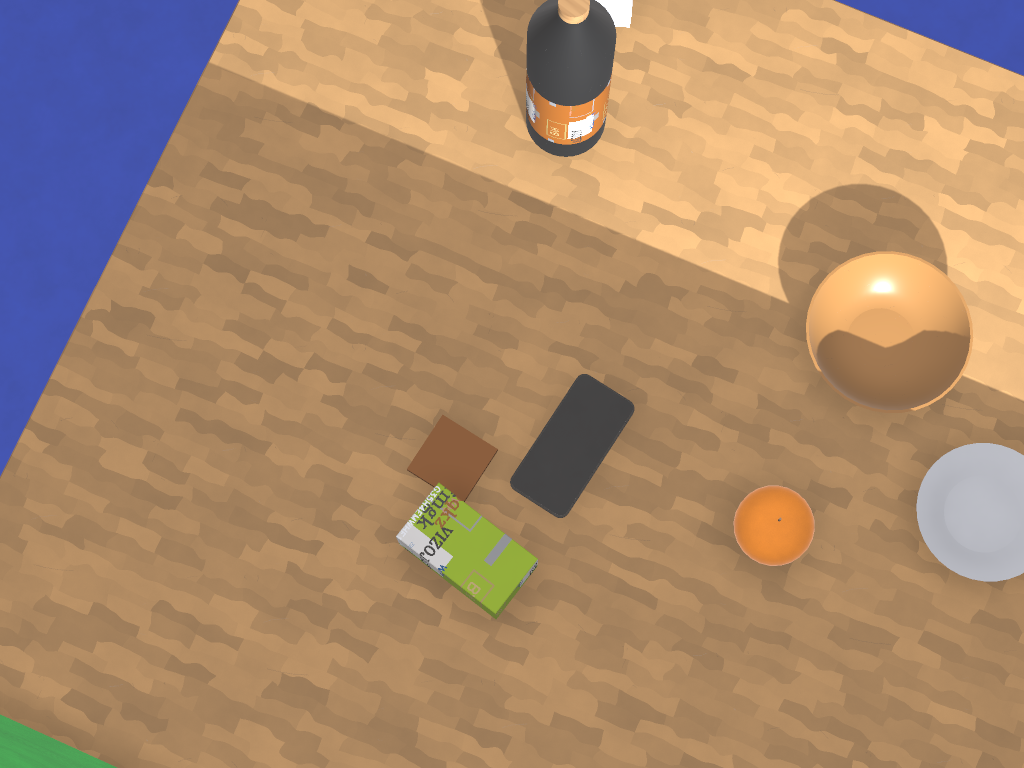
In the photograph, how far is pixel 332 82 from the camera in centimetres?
207.7

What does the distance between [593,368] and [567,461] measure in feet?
0.350

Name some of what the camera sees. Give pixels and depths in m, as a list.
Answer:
- phone (572,445): 1.980 m
- bowl (889,332): 2.010 m

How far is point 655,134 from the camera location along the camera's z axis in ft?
6.769

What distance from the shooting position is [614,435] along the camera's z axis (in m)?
1.983

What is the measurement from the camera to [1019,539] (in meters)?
1.959

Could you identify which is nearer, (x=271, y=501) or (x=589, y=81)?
(x=589, y=81)

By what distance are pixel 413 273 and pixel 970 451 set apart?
0.621 metres

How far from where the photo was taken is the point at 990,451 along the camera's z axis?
196.9cm

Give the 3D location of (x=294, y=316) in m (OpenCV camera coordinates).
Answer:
(-0.234, -0.073, 2.020)

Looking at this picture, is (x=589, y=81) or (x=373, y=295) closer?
(x=589, y=81)

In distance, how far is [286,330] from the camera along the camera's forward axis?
2.017 metres

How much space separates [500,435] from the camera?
1.991 metres

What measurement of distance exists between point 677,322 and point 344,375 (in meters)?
0.362

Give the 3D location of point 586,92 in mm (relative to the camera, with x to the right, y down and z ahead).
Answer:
(75, -292, 1878)

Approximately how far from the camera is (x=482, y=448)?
1.979 metres

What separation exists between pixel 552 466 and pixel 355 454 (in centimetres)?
20.9
